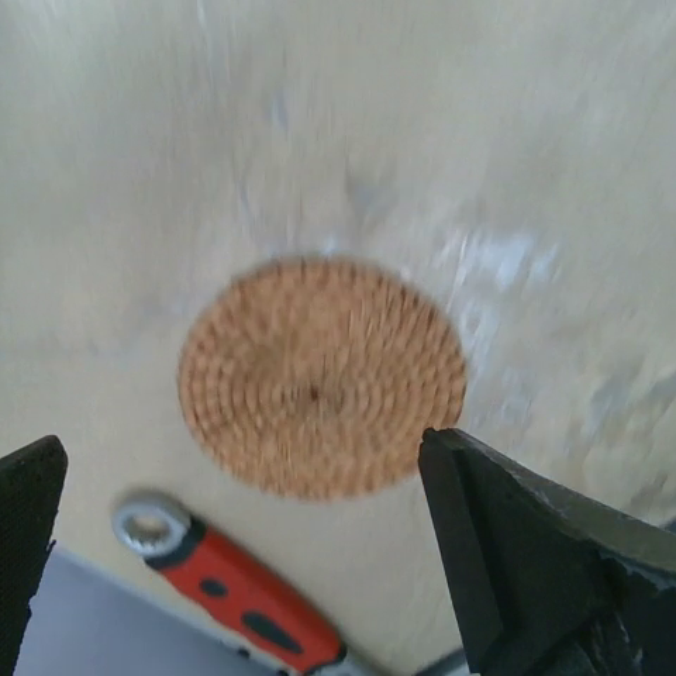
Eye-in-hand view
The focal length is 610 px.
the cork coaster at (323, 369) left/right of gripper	right
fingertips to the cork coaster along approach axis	64 millimeters
